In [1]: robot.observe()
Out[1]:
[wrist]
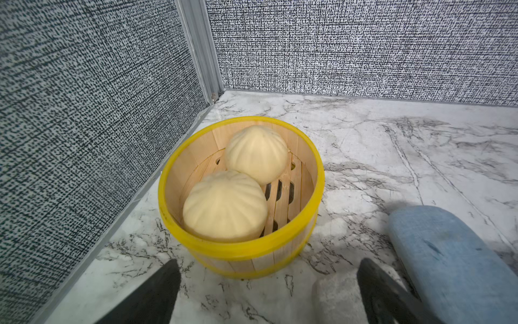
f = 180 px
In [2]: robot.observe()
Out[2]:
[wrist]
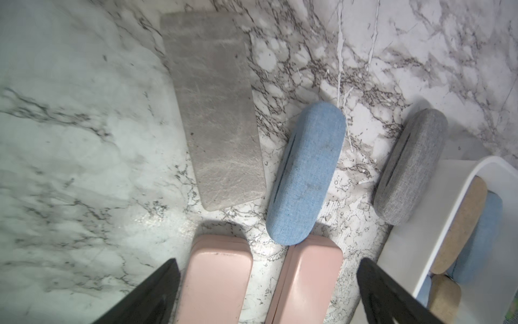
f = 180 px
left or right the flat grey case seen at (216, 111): left
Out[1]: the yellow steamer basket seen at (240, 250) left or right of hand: left
